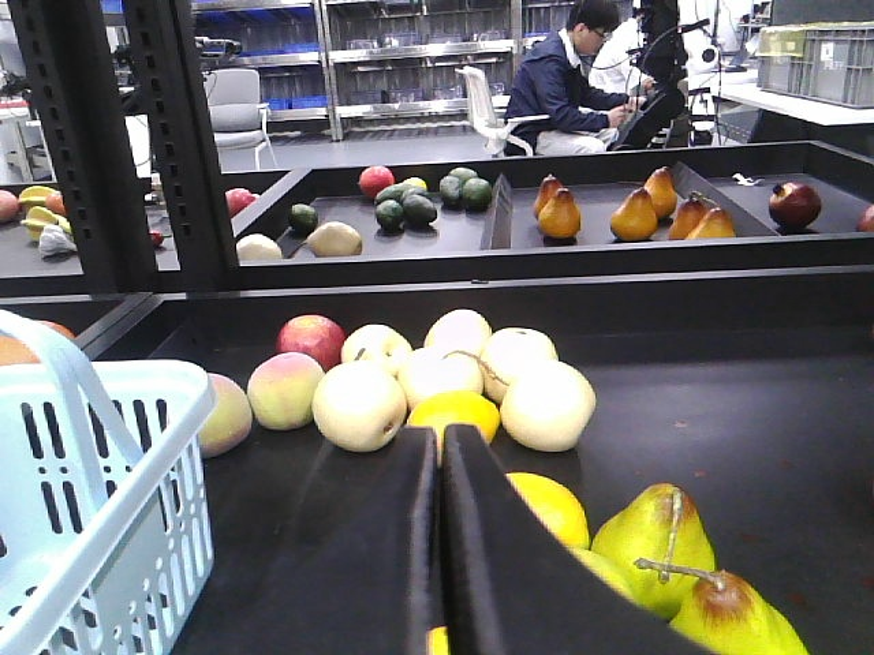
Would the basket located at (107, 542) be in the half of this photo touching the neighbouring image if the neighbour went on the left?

yes

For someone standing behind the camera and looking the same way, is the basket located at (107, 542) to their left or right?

left

